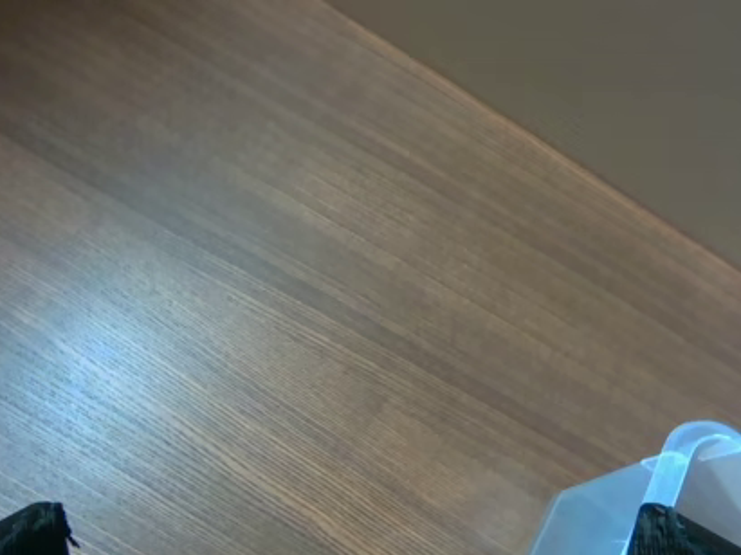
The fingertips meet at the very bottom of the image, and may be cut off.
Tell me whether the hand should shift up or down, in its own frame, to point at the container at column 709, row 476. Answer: down
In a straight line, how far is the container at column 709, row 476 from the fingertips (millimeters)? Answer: 288 mm
